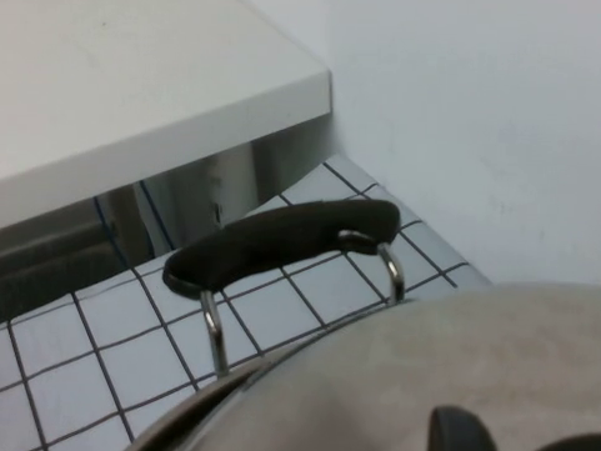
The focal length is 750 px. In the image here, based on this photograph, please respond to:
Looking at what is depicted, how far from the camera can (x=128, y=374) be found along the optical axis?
0.42 meters

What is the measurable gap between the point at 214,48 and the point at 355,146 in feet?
0.42

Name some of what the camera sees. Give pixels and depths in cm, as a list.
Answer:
- white ledge (85, 68): 54.2 cm

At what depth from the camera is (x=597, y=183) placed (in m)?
0.38

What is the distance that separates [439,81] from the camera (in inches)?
18.12

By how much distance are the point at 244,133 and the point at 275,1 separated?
0.393ft

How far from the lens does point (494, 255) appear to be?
46.6 cm

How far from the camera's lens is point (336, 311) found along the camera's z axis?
18.07 inches

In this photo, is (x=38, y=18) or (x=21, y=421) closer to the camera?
(x=21, y=421)

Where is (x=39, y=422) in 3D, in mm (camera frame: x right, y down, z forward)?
(-139, 105, 396)

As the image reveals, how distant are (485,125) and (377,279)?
0.379 feet

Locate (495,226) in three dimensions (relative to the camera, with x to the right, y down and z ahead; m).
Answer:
(0.118, 0.001, 0.459)

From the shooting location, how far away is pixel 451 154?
47.5cm

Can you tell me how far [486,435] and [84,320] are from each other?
382 millimetres

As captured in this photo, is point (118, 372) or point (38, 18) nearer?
point (118, 372)

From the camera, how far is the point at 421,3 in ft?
1.44

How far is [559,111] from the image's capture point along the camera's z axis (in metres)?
0.39
